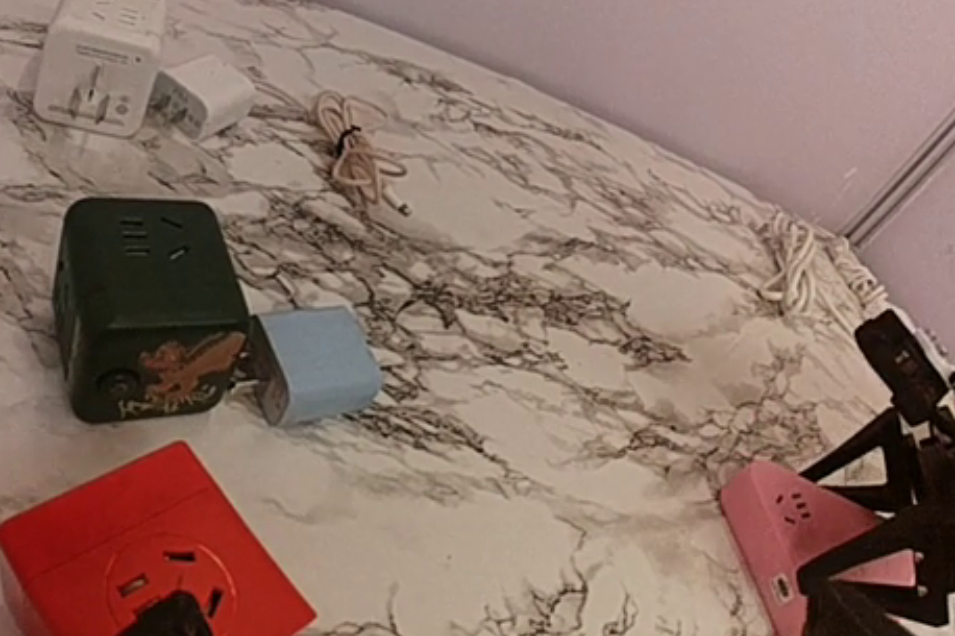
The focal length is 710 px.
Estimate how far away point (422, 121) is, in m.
0.493
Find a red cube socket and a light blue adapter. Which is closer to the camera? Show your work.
Red cube socket: pixel (136, 580), depth ≈ 13.6 cm
Light blue adapter: pixel (317, 365), depth ≈ 25.6 cm
Depths: 13.6 < 25.6
Closer: red cube socket
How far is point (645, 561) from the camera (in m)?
0.310
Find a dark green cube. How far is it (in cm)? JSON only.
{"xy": [144, 303], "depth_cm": 19.4}
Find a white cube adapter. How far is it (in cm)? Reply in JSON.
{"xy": [99, 55], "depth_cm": 27.4}
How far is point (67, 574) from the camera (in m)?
0.128
